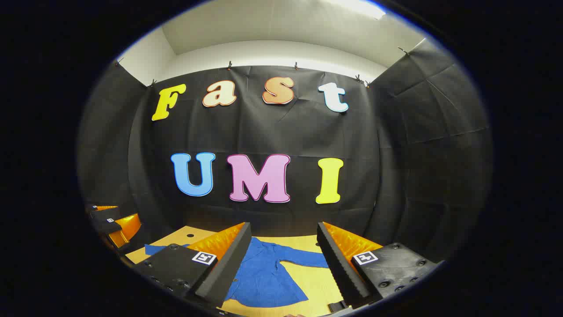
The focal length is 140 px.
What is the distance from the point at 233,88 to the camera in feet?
2.508

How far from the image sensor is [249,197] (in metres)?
0.780

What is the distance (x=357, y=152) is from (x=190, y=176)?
107.9 centimetres

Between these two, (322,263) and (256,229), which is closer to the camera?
(322,263)

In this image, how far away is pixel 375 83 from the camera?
783mm

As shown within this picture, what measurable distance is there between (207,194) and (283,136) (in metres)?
0.617

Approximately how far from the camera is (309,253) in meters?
0.584

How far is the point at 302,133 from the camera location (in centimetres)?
78.8

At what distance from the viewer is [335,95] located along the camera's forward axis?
0.819m

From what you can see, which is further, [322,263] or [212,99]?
[212,99]

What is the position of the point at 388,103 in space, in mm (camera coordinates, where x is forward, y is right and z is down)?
(720, 759, -477)

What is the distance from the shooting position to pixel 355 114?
0.821 m

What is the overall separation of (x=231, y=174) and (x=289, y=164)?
1.117ft

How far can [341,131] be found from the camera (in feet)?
2.647

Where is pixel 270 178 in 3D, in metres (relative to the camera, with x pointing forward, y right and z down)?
(0.769, -0.066, 0.099)

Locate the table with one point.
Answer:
(308,286)

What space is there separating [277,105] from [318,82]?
36.9cm
